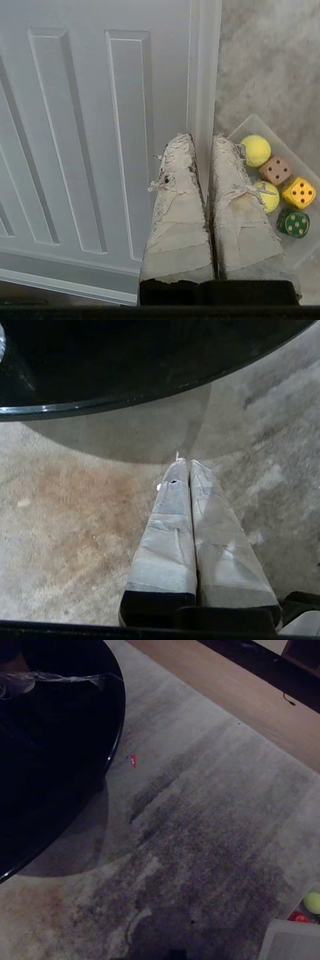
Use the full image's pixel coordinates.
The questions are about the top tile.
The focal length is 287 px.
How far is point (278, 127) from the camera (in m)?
0.634
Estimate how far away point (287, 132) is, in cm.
63.1
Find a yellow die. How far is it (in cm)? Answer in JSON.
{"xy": [299, 192], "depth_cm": 56.6}
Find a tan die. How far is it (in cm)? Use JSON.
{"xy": [275, 170], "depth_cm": 57.4}
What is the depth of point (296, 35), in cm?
65.4
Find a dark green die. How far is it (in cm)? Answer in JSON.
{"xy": [293, 222], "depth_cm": 56.1}
